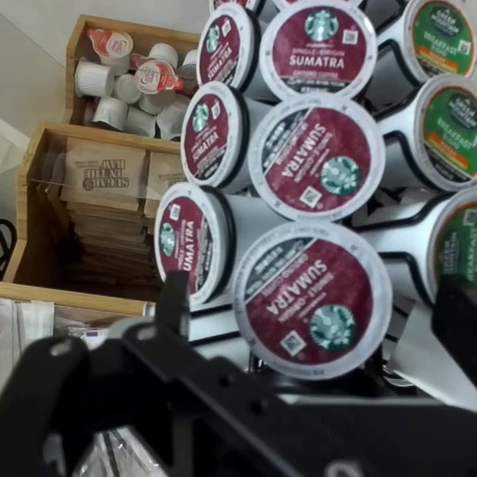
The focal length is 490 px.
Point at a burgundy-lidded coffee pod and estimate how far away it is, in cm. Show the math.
Position in the image: (310, 279)
Endpoints: (312, 221), (312, 379)
Size in the image = 379 - 221 = 158 px
Physical size ~ 5.1 cm
Depth = focal length * physical size / size in the image = 490 * 5.1 / 158 = 15.8 cm
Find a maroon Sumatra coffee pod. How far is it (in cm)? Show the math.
Position in the image: (315, 158)
Endpoints: (248, 155), (385, 158)
Size in the image = sqrt((385 - 248)**2 + (158 - 155)**2) = 137 px
Physical size ~ 4.7 cm
Depth = focal length * physical size / size in the image = 490 * 4.7 / 137 = 16.8 cm
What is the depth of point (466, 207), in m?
0.167
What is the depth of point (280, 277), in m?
0.161
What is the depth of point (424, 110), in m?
0.171
